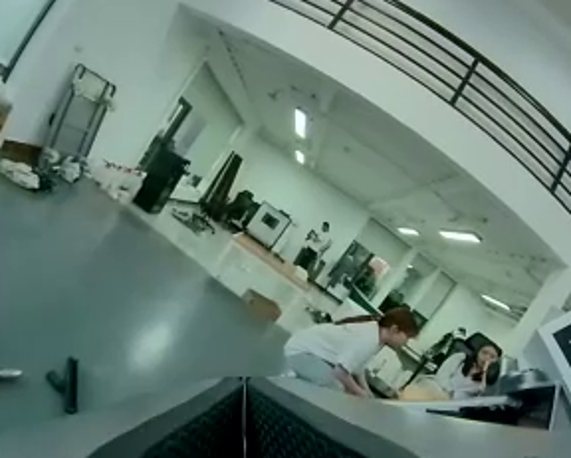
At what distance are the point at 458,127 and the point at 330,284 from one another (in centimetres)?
523.9

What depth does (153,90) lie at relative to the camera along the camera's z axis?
3.464m

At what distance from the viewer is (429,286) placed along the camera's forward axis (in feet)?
23.712

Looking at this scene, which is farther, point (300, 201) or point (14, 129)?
point (300, 201)

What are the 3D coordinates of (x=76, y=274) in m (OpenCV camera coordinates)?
(-1.180, 0.263, 1.449)

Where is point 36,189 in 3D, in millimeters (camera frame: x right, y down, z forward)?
(-1957, -327, 1896)

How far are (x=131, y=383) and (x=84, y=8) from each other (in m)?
2.930

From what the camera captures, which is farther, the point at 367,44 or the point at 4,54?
the point at 367,44

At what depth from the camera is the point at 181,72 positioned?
376.8 cm

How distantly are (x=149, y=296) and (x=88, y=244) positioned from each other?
0.593m

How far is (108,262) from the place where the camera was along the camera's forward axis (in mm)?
1814

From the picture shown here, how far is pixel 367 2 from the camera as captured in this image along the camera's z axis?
2.819 metres

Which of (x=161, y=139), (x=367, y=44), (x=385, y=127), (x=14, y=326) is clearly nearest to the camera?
(x=14, y=326)

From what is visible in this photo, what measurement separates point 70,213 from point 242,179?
5.639m

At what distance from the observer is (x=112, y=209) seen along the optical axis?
2.706 metres

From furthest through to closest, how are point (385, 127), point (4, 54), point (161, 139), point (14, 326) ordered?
1. point (161, 139)
2. point (385, 127)
3. point (4, 54)
4. point (14, 326)

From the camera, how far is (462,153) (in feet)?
8.745

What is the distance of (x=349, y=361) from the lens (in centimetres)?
158.0

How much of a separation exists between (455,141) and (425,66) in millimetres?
885

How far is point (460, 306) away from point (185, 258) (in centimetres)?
679.0

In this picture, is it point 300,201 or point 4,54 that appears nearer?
point 4,54

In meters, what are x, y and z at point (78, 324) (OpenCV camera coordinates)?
(-0.945, 0.447, 1.153)

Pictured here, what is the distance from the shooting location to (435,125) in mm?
2680
